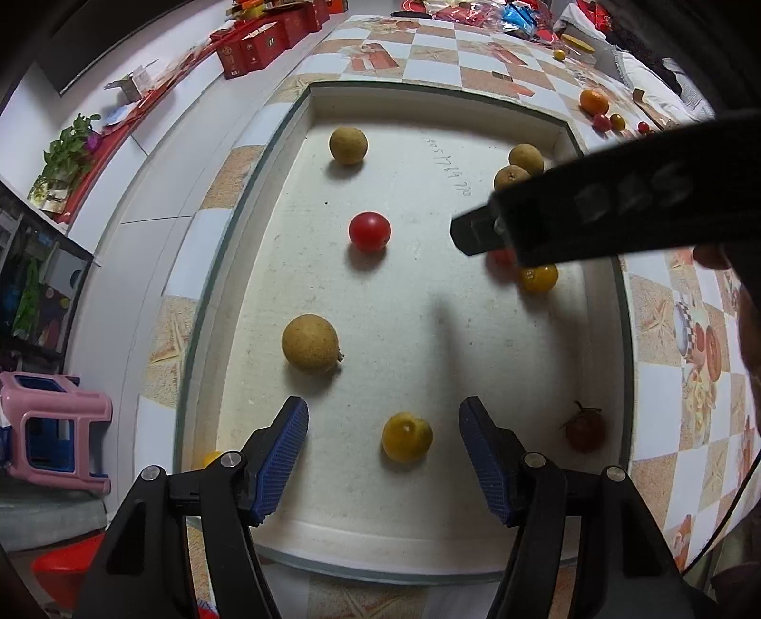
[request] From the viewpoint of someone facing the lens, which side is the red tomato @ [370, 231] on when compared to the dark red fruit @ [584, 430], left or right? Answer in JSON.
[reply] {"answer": "right"}
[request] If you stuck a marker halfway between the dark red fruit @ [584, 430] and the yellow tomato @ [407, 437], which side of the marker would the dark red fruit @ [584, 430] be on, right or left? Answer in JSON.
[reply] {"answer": "right"}
